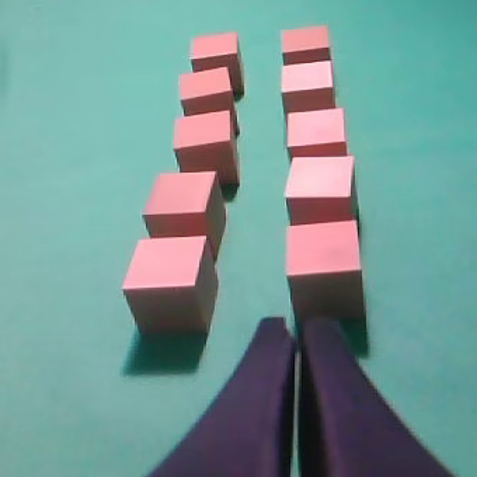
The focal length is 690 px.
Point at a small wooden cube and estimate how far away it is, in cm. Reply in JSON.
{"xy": [320, 192], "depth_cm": 31.4}
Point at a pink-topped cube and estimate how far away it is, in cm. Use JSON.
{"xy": [324, 270], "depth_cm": 27.3}
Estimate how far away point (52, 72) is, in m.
0.50
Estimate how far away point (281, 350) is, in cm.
10.1
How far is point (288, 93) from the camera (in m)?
0.39
